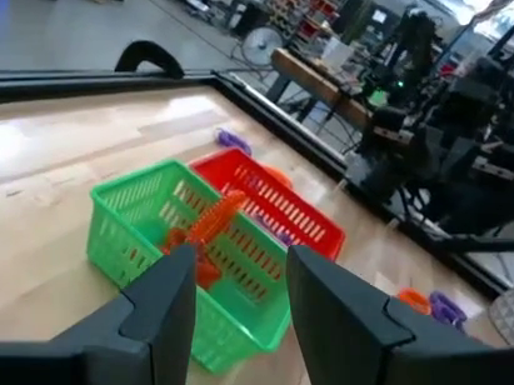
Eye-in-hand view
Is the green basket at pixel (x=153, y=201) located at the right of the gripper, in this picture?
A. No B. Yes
A. No
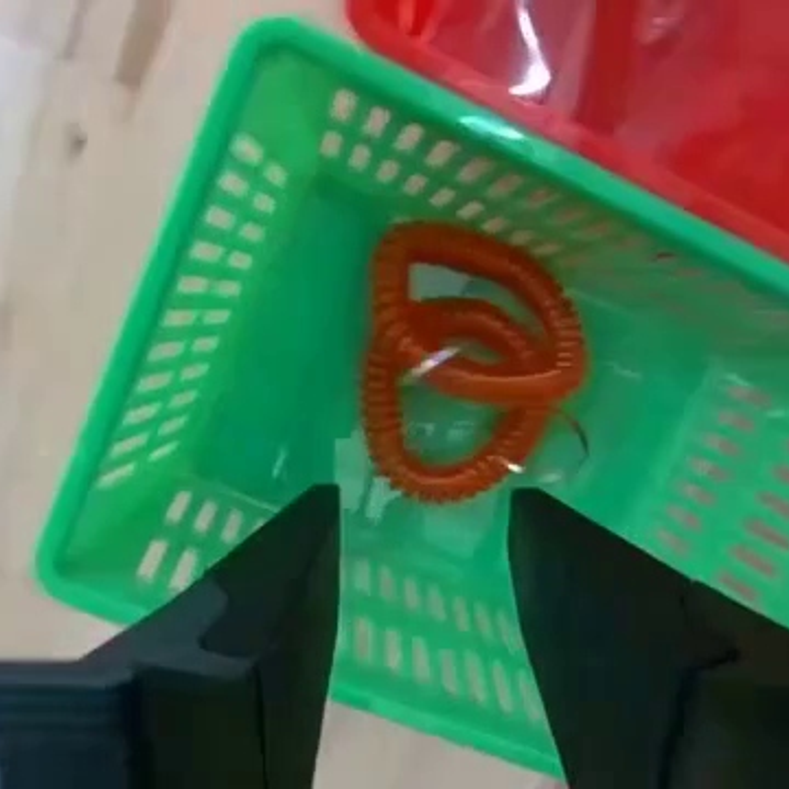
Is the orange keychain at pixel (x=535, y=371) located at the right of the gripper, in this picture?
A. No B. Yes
B. Yes
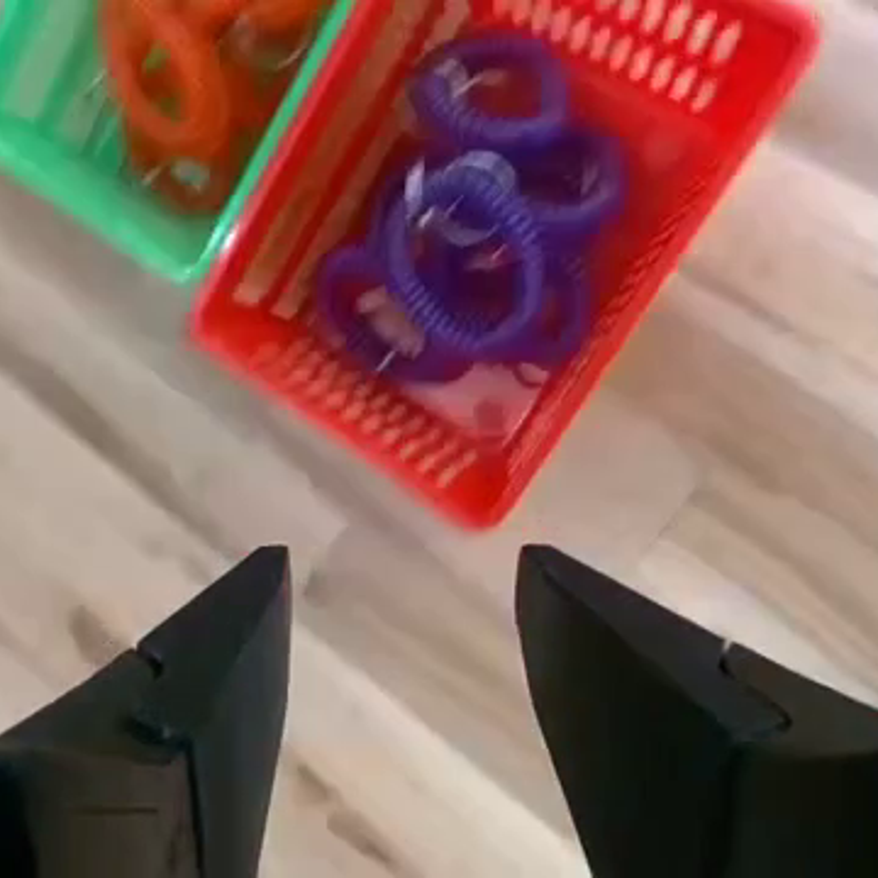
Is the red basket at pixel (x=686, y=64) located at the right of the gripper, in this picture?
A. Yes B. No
A. Yes
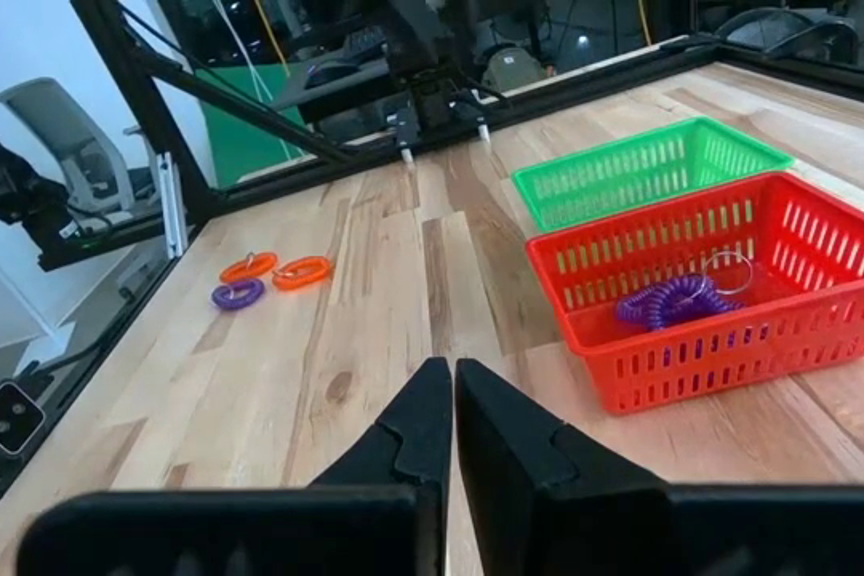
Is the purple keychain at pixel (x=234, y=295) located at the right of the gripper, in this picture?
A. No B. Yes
A. No
